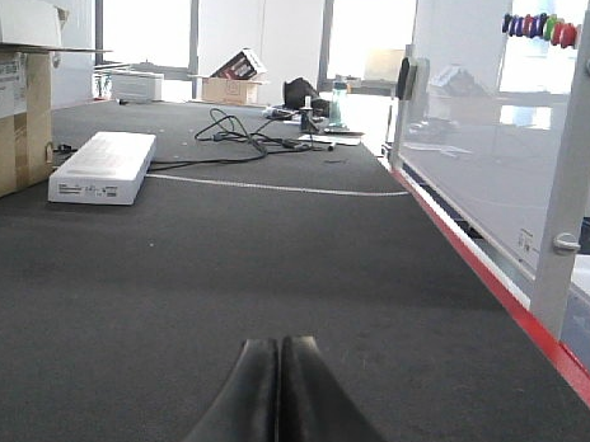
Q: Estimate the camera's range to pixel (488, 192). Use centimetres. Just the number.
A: 100.8
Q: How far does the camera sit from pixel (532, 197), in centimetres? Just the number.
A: 82.5
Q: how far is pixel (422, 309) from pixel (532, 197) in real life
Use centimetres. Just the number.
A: 23.1
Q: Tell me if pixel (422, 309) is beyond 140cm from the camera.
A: nope
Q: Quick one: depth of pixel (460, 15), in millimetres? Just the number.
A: 1290
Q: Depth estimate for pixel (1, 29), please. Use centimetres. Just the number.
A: 88.7
